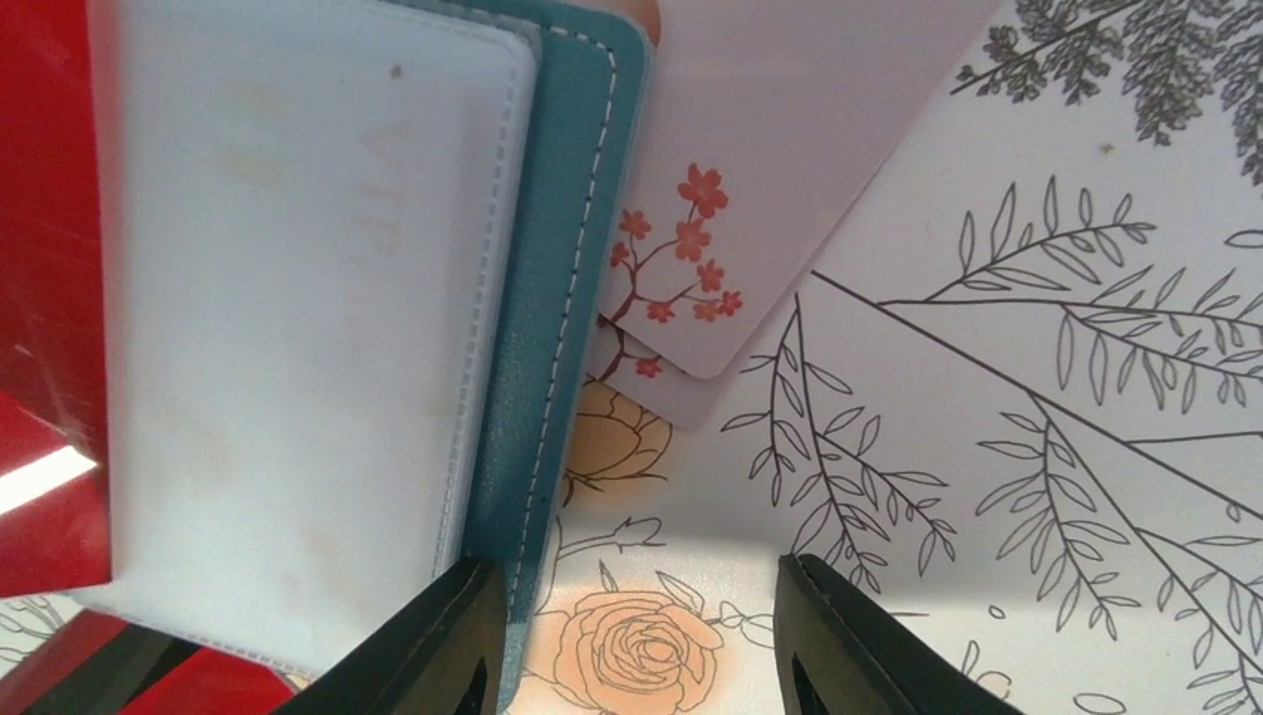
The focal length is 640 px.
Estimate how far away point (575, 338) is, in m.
0.084
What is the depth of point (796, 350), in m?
0.087
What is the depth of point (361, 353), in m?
0.085
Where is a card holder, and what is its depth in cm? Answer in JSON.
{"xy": [313, 122], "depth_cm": 7.6}
